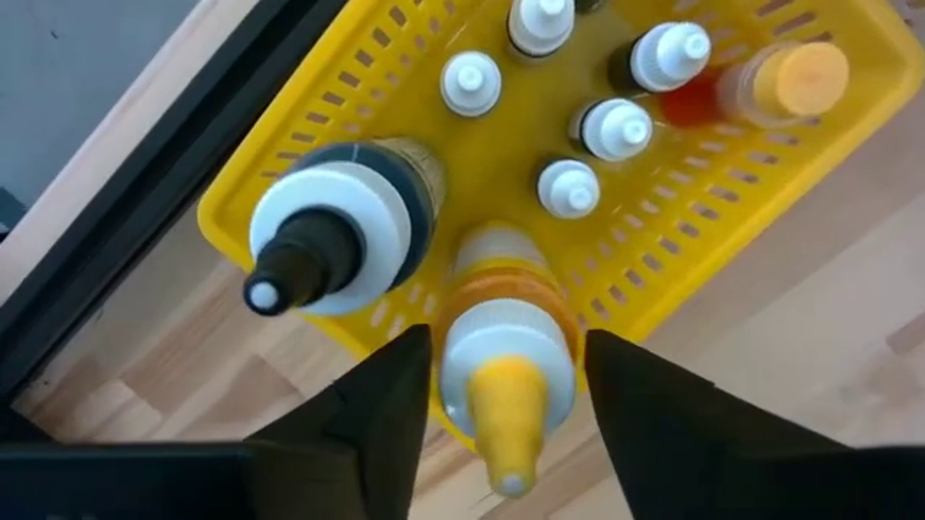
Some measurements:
left/right + up/down from the tool axis to the yellow slotted plastic bin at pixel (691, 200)
5.7 cm to the right / 2.6 cm up

Is the rounded yellow cap at pixel (801, 78) located on the left relative to the gripper in this image? True or false?
False

Gripper needs to face the small bottle at pixel (344, 215). What's the shift across and up/down?
3.1 cm to the left / 3.6 cm up

Along the approach axis, how far is the rounded yellow cap at pixel (801, 78) ahead of the jaws?
1.3 cm

Wrist camera view: which way, up or down, to aim the gripper at the rounded yellow cap at pixel (801, 78)?
Up

How much distance separates the camera from the yellow slotted plastic bin?
14.0 cm

